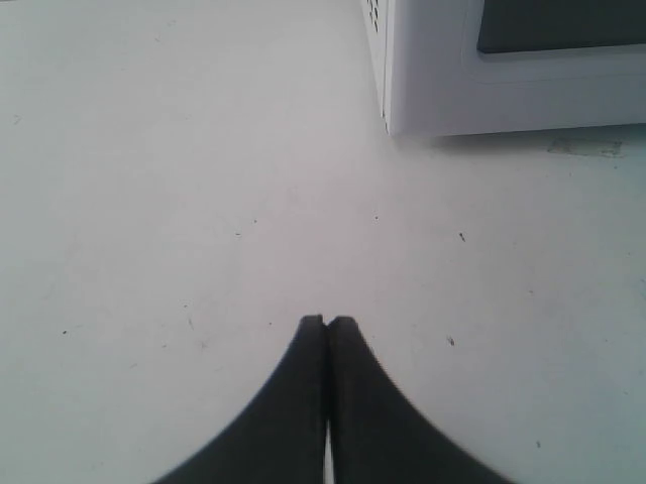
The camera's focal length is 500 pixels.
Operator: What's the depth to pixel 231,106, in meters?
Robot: 0.408
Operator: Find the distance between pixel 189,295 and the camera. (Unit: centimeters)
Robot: 27.2
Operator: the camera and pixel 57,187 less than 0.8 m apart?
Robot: Yes
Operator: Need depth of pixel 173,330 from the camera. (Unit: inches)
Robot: 10.1
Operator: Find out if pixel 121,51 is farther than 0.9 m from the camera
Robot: No
